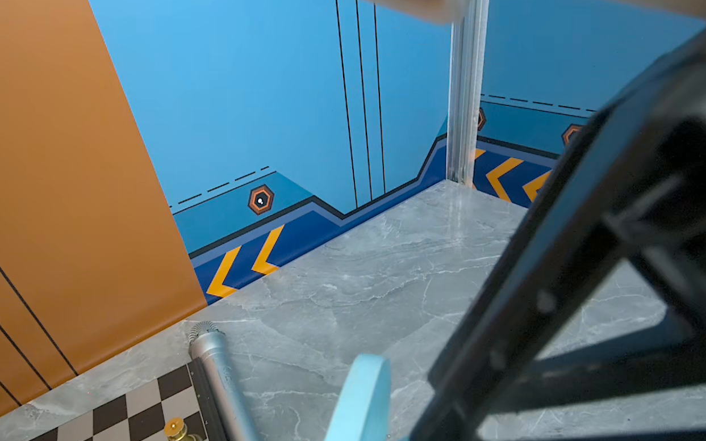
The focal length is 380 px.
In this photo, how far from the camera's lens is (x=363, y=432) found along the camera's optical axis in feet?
0.288

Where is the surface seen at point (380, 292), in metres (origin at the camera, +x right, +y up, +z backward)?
(0.039, -0.102, -0.565)

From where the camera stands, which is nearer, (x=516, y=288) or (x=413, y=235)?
(x=516, y=288)

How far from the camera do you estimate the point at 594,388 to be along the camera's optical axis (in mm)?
102

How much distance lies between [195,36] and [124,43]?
0.274 feet

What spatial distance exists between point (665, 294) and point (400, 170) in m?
0.728

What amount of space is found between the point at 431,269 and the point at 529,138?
0.328 m

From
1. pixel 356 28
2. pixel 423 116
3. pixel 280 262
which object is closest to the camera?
pixel 356 28

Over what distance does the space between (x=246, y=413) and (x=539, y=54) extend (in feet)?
2.244

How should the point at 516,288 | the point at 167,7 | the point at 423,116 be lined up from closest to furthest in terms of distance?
1. the point at 516,288
2. the point at 167,7
3. the point at 423,116

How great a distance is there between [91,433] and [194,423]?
11.2 centimetres

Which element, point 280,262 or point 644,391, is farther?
point 280,262

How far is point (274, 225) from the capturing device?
0.642m

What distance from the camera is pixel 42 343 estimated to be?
464mm

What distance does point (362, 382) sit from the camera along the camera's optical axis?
10.0cm

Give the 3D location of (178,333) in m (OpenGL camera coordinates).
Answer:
(-0.259, -0.156, -0.531)

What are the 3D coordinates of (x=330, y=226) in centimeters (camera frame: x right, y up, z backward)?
(-4.6, -1.2, -72.2)

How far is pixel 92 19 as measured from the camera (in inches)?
16.14

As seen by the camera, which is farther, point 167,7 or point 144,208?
point 144,208

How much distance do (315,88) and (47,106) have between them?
352 mm

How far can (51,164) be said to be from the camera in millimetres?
420

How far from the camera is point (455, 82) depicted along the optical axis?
798 mm

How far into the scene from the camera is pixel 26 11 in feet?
1.226
